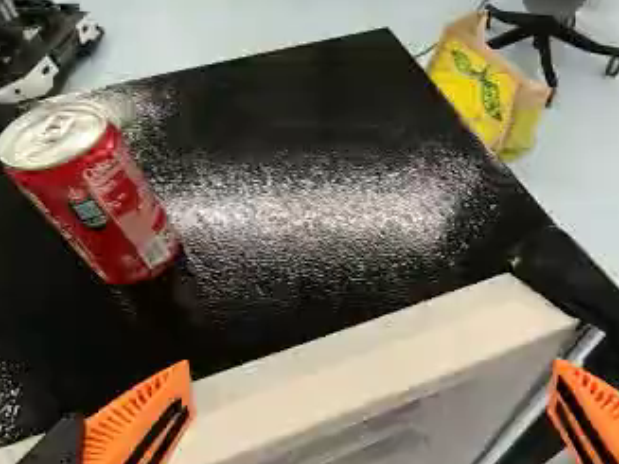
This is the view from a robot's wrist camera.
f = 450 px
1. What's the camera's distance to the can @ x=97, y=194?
approx. 24.0 centimeters
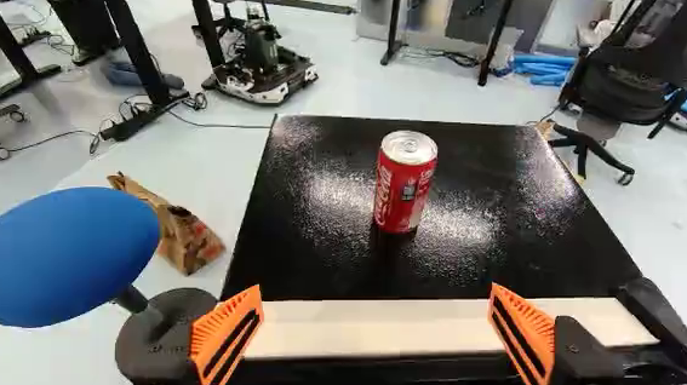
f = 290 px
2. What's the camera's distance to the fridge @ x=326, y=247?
approx. 32.6 centimeters
